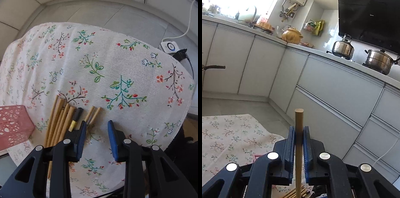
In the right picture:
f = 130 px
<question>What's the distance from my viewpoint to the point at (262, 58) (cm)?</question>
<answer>About 130.9 cm</answer>
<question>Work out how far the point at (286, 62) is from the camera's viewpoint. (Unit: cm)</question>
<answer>About 140.6 cm</answer>
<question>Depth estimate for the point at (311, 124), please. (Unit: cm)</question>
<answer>About 111.6 cm</answer>
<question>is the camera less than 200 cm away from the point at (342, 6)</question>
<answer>Yes</answer>
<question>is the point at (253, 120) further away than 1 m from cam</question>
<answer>No</answer>
